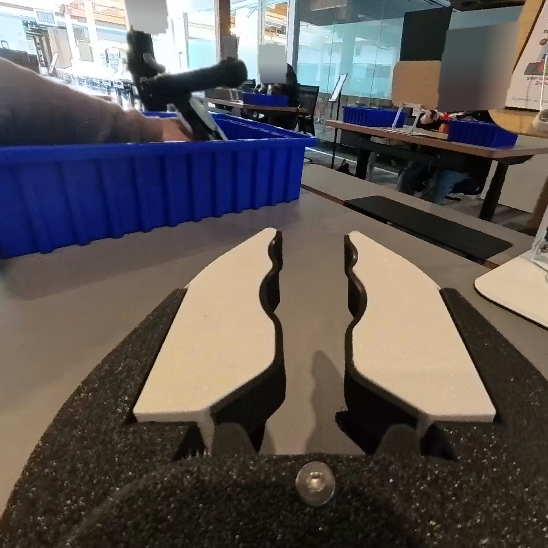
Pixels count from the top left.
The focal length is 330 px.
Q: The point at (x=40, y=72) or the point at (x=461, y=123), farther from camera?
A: point at (x=40, y=72)
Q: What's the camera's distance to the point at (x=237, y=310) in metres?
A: 0.088
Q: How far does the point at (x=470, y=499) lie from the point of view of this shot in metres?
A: 0.045
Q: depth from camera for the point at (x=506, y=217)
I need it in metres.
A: 2.957
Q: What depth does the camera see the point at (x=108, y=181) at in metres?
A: 0.354
